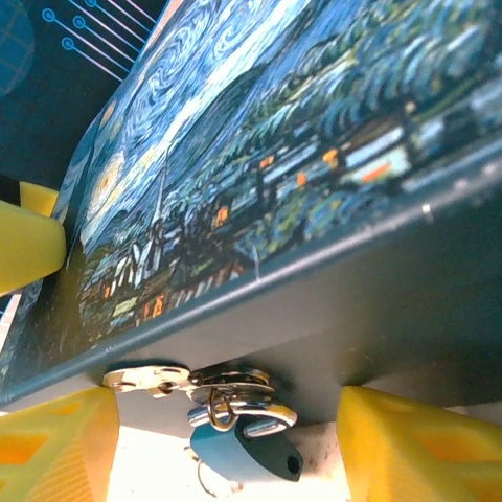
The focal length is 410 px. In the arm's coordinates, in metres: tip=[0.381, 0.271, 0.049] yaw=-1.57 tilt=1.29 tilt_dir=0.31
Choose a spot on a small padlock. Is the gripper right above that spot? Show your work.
Small padlock: at (246, 460)
Where the gripper would land: (227, 407)
Gap right in the image: about -0.011 m (measured in the arm's xy plane; from this camera angle, the point appears right of the landing spot)
Gap up in the image: about -0.007 m
Image right, in the arm's axes = (cos(yaw), sin(yaw)) = (cos(-1.57), sin(-1.57)) = (0.001, -1.000)
Image up, in the arm's axes = (-sin(yaw), cos(yaw)) = (1.000, 0.001)
Move = gap right * image right + gap up * image up = -0.011 * (0.001, -1.000) + (-0.007) * (1.000, 0.001) = (-0.007, 0.011) m
Goal = tip + move = (0.381, 0.271) + (-0.007, 0.011) = (0.374, 0.282) m
Length of the move = sqrt((-0.007)^2 + 0.011^2) = 0.013 m
Lined up (within 0.02 m)? 0.013 < 0.02, so yes
